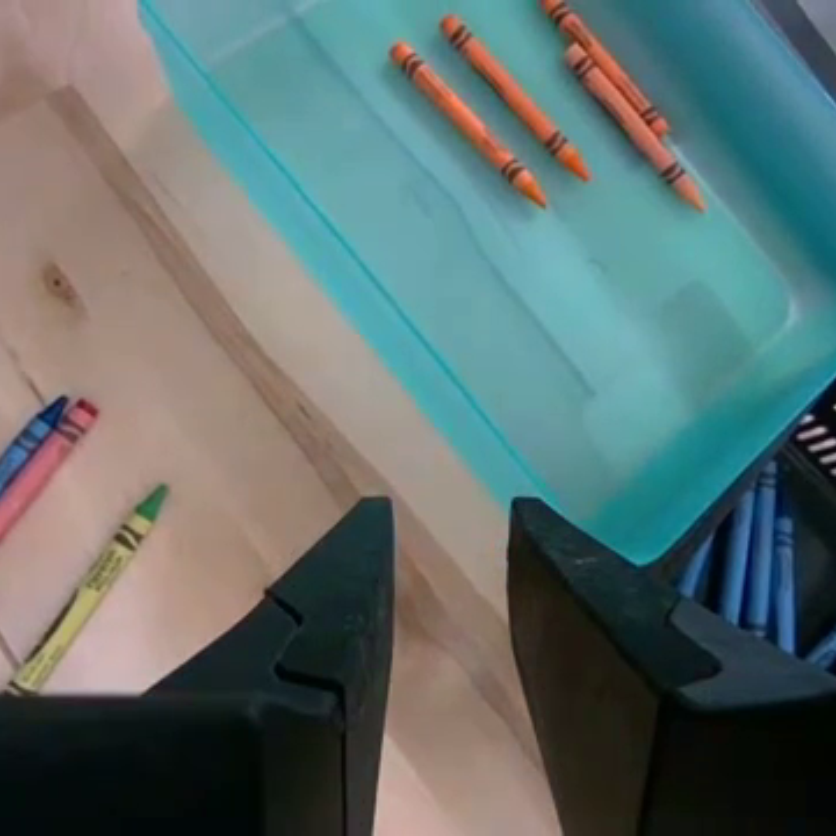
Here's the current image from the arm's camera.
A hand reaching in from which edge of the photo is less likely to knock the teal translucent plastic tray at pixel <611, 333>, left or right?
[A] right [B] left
B

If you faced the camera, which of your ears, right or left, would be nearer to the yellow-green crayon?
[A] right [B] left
A

